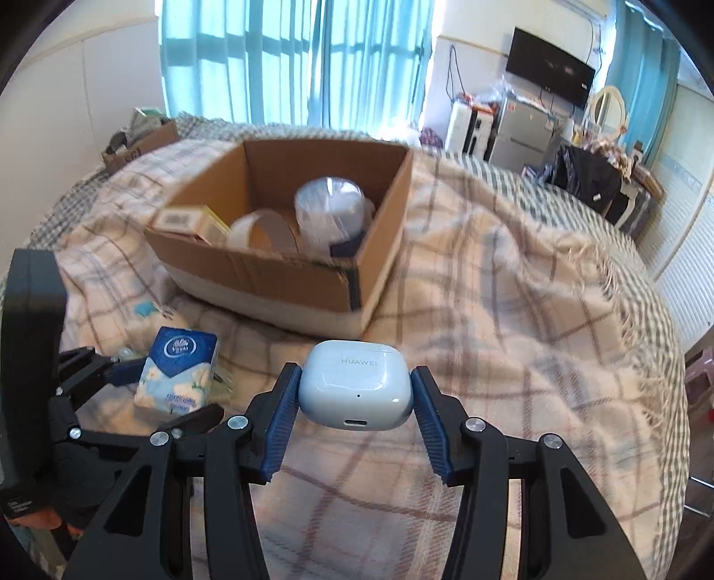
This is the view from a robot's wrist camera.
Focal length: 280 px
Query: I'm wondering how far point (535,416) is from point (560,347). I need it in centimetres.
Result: 9.9
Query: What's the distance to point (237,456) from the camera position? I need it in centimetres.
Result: 6.0
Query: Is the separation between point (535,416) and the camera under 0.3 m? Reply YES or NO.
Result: YES.
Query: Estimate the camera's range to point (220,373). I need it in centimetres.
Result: 21.5
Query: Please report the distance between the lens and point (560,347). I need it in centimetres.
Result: 19.8
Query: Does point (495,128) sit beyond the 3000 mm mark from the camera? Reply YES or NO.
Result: NO.
